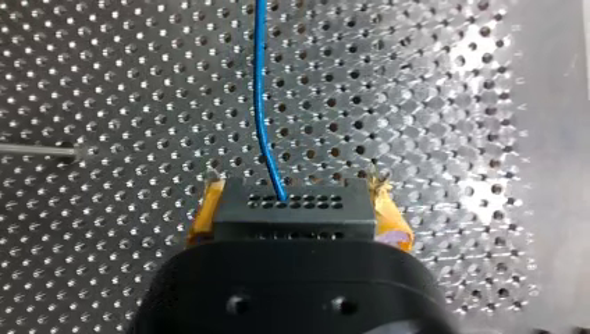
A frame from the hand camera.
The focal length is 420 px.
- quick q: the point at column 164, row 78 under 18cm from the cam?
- No.
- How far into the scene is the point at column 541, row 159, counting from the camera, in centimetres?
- 33.2cm.
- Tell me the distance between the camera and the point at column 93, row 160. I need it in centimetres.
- 35.6cm.
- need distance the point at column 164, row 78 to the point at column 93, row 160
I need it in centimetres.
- 9.2cm.
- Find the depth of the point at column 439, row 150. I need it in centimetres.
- 33.7cm.
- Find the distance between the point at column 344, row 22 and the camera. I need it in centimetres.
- 33.6cm.
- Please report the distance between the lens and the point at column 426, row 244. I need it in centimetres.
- 34.4cm.
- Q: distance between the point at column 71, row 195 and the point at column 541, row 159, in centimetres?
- 38.8cm.
